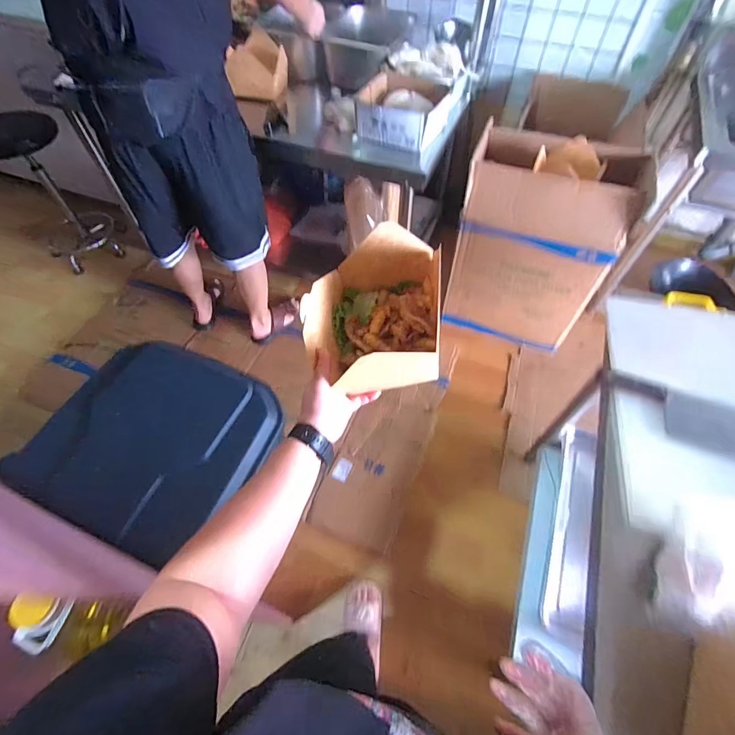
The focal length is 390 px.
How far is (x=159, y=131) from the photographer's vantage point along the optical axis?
34.42 inches

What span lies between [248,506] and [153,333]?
1.544 meters

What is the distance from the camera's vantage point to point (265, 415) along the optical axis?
2.642ft

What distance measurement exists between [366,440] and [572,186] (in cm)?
104.8

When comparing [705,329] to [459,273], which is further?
[459,273]

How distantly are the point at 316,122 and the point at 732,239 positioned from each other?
1.697m

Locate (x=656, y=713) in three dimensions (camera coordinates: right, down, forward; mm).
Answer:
(345, 413, 470)

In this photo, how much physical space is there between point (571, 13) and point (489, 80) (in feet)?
1.137

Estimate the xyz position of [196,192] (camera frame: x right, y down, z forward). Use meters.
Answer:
(-0.456, -0.466, 1.047)

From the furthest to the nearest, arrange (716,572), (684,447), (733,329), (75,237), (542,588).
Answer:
(75,237) > (542,588) > (733,329) > (684,447) > (716,572)

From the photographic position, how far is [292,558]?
1204 millimetres

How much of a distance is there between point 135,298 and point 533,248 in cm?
156.3

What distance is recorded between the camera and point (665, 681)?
477 mm

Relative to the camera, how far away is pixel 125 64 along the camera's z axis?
787 millimetres

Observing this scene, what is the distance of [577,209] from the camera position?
118.7 centimetres

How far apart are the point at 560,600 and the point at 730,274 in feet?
5.300

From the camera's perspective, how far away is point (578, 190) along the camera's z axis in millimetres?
1158

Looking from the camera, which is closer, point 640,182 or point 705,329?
point 705,329

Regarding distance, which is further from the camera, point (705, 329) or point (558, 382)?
point (558, 382)

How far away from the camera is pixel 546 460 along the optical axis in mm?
1211

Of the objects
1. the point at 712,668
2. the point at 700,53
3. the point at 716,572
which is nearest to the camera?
the point at 712,668

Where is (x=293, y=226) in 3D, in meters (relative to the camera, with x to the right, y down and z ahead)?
(-0.325, -0.624, 1.736)

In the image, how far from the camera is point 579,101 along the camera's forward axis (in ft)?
5.608
